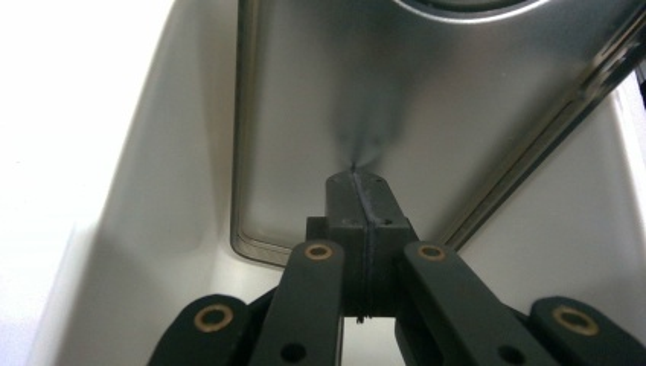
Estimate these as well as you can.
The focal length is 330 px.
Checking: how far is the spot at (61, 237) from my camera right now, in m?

Around 0.135 m.

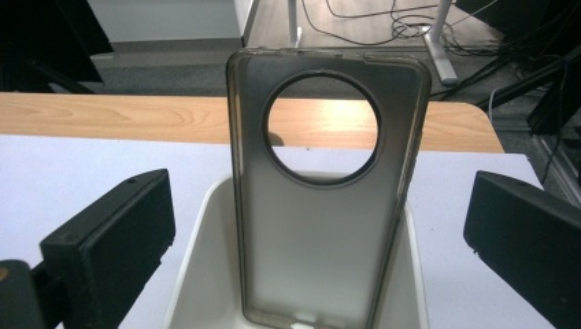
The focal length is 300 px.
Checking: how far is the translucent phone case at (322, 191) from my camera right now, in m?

Around 0.136 m.

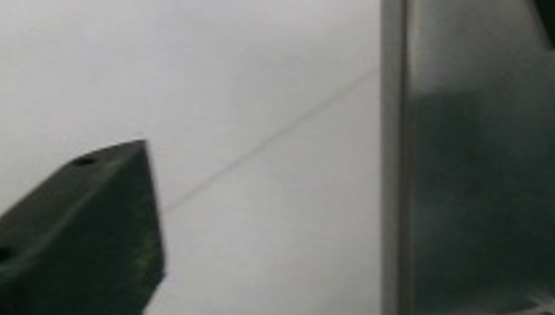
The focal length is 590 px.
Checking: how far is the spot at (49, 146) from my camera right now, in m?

Around 0.200 m.

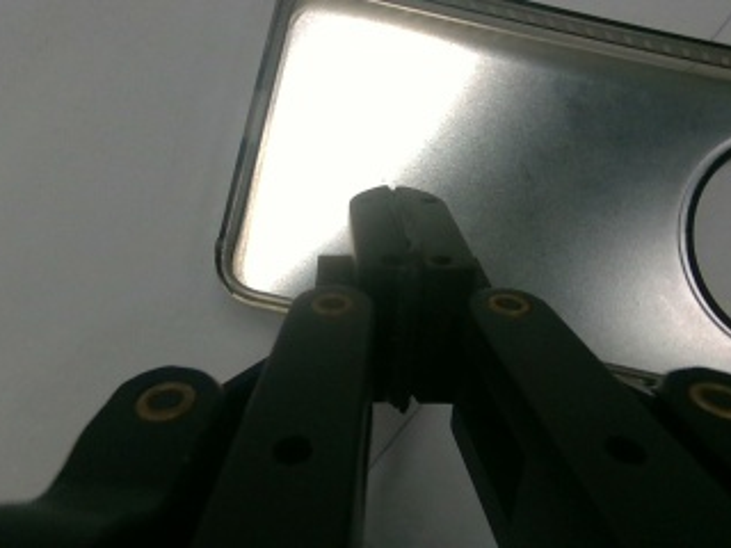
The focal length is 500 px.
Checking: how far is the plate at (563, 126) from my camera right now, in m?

Around 0.121 m.

